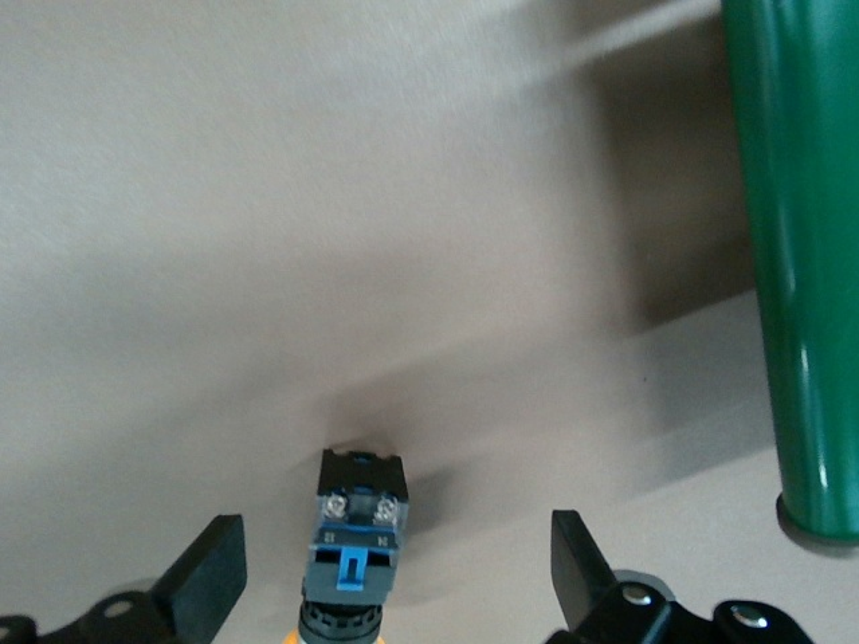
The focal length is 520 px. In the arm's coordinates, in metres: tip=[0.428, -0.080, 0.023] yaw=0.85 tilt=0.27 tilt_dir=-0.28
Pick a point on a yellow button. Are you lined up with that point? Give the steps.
Yellow button: pixel (353, 550)
Spot straight below the gripper: (400, 517)
Gap right in the image ≈ -0.015 m
Gap up in the image ≈ -0.008 m
Image right, in the arm's axes = (cos(yaw), sin(yaw)) = (cos(0.85), sin(0.85)) = (0.660, 0.751)
Image up, in the arm's axes = (-sin(yaw), cos(yaw)) = (-0.751, 0.660)
Move = gap right · image right + gap up · image up = -0.015 · (0.660, 0.751) + (-0.008) · (-0.751, 0.660) = (-0.004, -0.017) m
Target = tip + move = (0.428, -0.080) + (-0.004, -0.017) = (0.424, -0.097) m
Length of the move = √((-0.004)² + (-0.017)²) = 0.017 m
Lined up (within 0.02 m)? 0.017 < 0.02, so yes
